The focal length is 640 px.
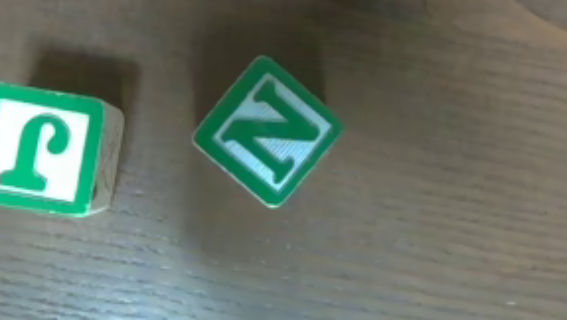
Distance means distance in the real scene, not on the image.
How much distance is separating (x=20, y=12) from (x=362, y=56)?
0.102 metres

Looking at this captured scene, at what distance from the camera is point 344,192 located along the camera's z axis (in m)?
0.197

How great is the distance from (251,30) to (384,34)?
0.134 feet

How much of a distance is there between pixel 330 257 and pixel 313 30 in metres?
0.070

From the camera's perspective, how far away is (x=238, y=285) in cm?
19.4

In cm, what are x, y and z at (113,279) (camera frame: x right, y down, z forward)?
(-5.0, 3.6, 19.1)

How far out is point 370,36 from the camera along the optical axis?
199 mm

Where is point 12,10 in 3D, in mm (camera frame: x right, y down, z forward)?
(-79, -44, 191)

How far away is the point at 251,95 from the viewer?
0.542 feet

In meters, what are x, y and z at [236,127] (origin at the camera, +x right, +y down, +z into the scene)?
(-0.012, -0.008, 0.165)

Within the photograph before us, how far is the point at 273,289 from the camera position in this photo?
0.639 feet

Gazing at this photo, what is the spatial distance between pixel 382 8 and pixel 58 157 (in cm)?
10.5

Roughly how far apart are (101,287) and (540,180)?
0.459ft

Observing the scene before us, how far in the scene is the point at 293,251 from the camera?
0.196 meters

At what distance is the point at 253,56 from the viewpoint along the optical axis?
0.196m

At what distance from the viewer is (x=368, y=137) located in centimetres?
19.8

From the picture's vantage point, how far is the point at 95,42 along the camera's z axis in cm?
19.2
